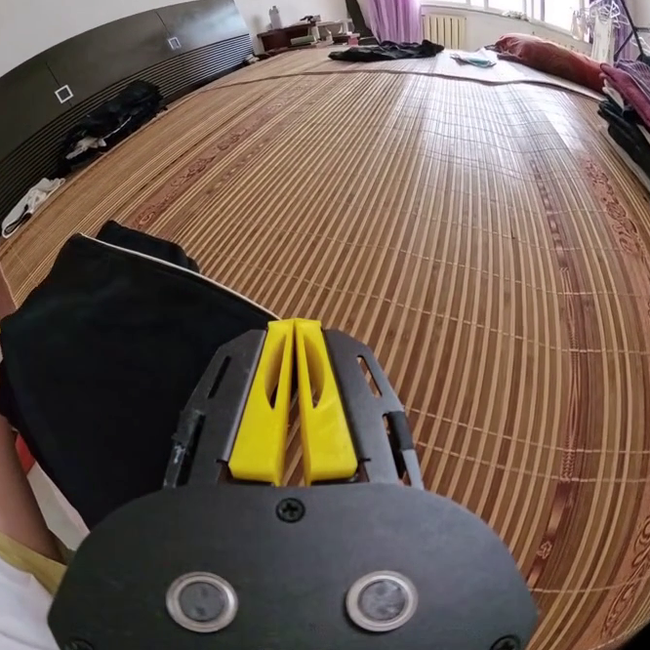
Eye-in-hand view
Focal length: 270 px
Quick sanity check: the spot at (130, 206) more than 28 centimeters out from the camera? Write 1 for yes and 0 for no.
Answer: 1
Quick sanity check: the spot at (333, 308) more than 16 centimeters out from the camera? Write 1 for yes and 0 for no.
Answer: 1
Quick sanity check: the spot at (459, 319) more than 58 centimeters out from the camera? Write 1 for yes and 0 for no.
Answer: 0
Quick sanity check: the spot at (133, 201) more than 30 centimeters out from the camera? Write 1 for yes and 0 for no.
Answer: 1
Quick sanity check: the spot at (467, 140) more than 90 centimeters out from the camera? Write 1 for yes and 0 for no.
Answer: 0
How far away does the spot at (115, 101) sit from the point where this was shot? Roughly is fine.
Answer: That's 68 centimeters.
